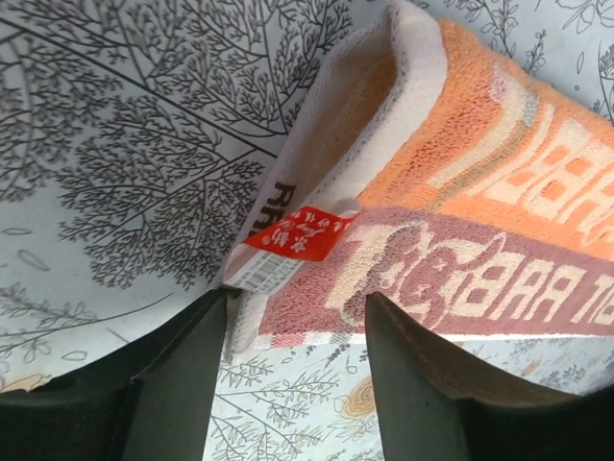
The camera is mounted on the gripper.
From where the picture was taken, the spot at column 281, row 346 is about 17 cm away.
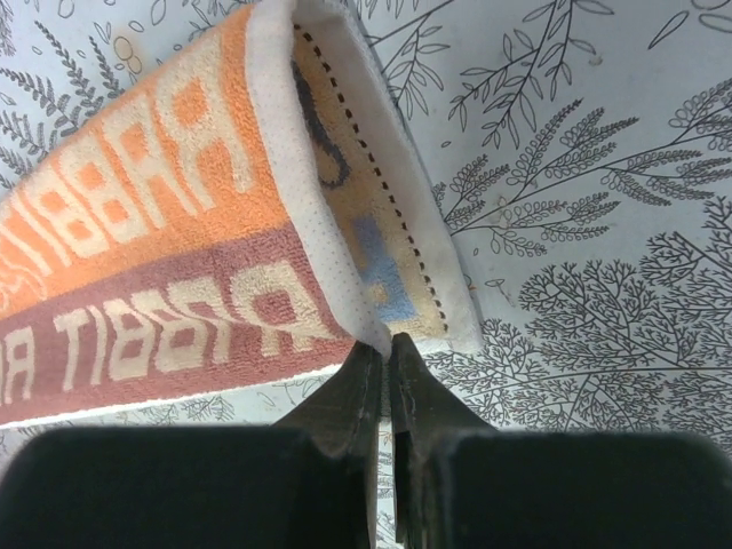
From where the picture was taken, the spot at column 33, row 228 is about 23 cm away.
